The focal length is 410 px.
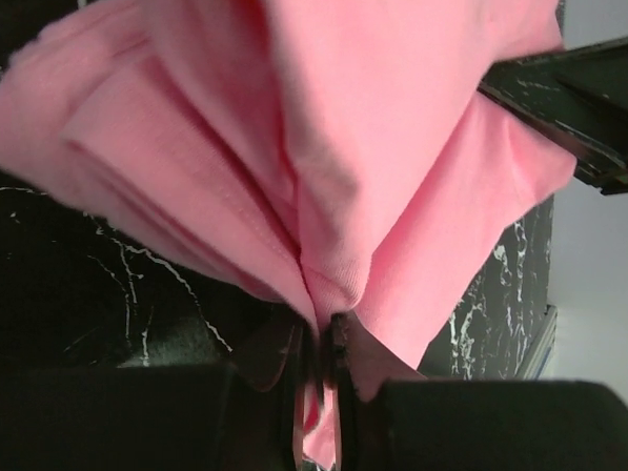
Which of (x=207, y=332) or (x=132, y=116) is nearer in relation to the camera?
(x=132, y=116)

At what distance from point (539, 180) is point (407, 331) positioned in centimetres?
11.5

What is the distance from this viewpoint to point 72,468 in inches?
1.16

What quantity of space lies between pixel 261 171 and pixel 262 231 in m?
0.02

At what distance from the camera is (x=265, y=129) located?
0.333 ft

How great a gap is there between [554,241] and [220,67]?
59.6cm

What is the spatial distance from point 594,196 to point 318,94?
0.53 meters

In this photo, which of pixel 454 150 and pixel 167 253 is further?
pixel 454 150

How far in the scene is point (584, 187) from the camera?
1.641 feet

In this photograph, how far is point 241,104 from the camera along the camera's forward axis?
0.325 feet

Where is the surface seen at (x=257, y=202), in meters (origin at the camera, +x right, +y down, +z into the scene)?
(-0.015, -0.009, 0.109)

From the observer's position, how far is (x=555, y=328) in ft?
2.19

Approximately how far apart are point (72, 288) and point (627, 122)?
234 millimetres

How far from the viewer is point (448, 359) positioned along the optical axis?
1.102 feet

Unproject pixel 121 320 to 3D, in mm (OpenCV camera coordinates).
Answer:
(-59, 26, 125)

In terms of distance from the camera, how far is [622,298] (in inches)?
22.12

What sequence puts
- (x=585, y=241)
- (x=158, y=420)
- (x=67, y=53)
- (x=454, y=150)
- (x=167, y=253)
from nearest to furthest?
(x=158, y=420) → (x=67, y=53) → (x=167, y=253) → (x=454, y=150) → (x=585, y=241)

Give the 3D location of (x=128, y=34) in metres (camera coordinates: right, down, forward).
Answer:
(-0.042, -0.045, 0.093)

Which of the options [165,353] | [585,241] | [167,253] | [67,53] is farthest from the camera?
[585,241]

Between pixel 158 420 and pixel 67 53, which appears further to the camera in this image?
pixel 67 53

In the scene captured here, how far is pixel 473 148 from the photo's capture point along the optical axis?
0.647ft

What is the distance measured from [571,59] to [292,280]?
18.1 centimetres

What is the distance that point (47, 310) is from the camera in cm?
11.0
